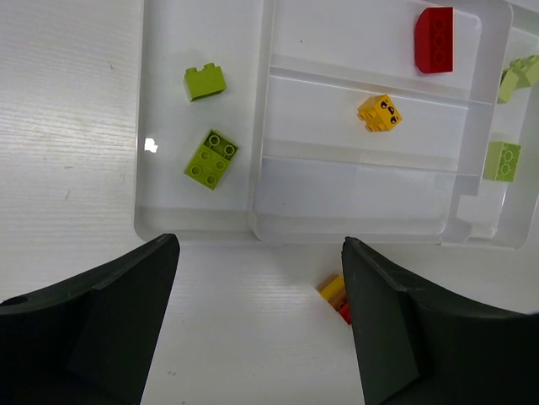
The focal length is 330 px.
Question: If this photo were rotated 90 degrees counterclockwise, would the lime green brick at (502, 155) end up nearer the bottom or top?
Options: bottom | top
Answer: top

Question: Suppose the image is rotated so its left edge becomes the top edge. Would the block at (208, 164) be above or below the lime green brick at (502, 155)?
Options: below | above
Answer: above

Question: Which direction, right or left, do you sweep the block at (208, 164) to get it closer to the gripper, as the camera sees it?
Options: right | left
Answer: right

